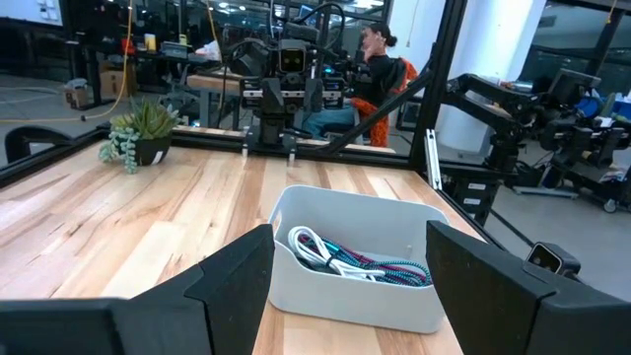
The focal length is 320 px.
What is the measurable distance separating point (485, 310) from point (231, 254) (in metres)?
0.062

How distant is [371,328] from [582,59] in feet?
20.535

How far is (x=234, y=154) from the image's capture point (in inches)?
28.32

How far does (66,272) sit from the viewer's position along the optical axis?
31.9 centimetres

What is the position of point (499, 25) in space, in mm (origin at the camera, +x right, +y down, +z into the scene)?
(2173, -1869, 3803)

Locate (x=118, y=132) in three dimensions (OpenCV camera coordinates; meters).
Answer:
(-0.349, -0.084, 0.553)

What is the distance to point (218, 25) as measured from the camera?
4194 millimetres

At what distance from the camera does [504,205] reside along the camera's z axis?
307.6cm

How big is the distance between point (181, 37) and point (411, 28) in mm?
3002

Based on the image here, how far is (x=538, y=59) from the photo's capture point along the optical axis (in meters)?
4.814

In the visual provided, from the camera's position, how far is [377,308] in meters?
0.296

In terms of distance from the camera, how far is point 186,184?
546mm

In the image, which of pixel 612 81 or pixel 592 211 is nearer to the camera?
pixel 592 211

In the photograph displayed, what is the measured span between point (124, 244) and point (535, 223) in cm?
326.7

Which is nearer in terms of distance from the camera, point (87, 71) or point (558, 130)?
point (558, 130)

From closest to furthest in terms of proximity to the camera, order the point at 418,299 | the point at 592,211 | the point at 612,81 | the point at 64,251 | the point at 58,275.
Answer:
the point at 418,299 < the point at 58,275 < the point at 64,251 < the point at 592,211 < the point at 612,81

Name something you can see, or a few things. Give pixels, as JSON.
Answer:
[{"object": "person", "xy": [380, 61]}]

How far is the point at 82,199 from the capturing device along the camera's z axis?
1.484ft
